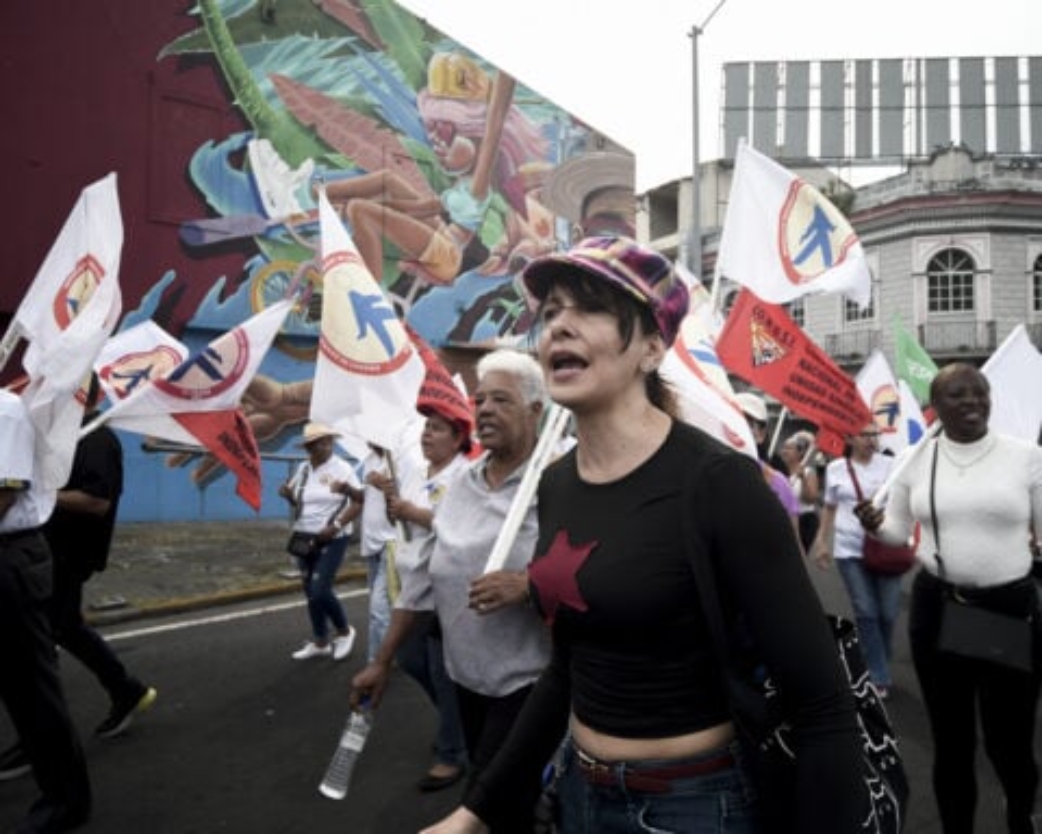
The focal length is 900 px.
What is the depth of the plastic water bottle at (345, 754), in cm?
292.0
